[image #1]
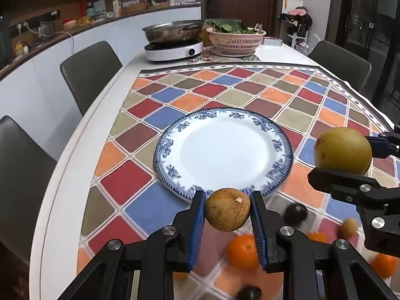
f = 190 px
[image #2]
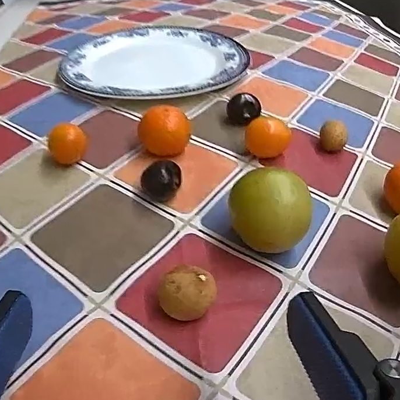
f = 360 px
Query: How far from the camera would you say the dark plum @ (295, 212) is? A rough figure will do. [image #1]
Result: 20 centimeters.
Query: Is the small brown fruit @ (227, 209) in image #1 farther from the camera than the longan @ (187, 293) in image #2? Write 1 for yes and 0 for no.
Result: 0
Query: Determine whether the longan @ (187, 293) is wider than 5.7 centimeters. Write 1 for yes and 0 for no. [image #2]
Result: 0
